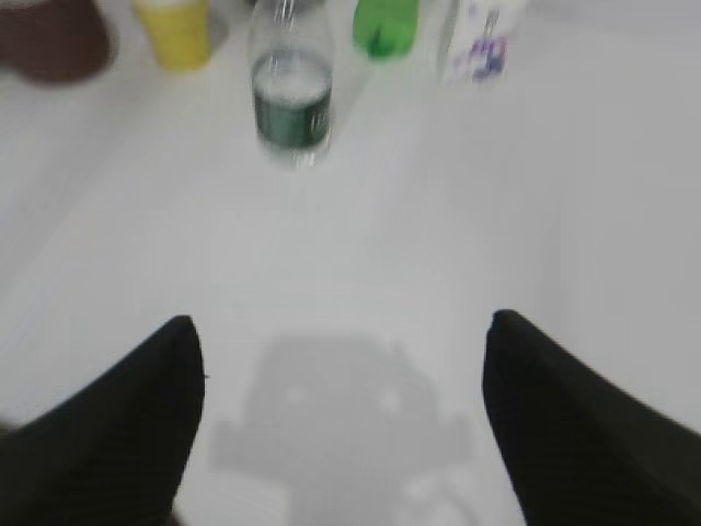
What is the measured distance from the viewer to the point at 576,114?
466mm

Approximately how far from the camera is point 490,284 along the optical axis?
1.213 ft

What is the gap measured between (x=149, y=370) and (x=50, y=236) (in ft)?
1.072

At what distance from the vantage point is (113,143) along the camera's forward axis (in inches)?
16.55

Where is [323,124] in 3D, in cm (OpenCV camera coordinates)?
(-2.1, -8.5, 38.3)

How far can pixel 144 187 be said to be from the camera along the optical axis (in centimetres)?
39.9

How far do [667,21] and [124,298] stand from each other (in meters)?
0.565

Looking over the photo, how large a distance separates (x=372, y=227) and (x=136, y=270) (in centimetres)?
16.5

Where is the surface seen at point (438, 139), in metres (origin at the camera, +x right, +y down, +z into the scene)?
(0.070, -0.085, 0.442)

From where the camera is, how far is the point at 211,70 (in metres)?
0.471

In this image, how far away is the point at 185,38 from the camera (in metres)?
0.437

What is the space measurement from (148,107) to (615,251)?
0.379 meters

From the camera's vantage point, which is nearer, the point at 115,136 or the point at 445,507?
the point at 445,507

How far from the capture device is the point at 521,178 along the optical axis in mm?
423

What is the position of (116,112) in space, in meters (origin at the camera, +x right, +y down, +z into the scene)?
(-0.191, -0.106, 0.439)

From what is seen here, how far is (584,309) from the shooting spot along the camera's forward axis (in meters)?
0.363

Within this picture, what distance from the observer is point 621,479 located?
0.236ft

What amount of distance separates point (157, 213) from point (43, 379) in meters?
0.129

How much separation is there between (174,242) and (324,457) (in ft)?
0.580

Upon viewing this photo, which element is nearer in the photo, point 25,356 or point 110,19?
point 25,356
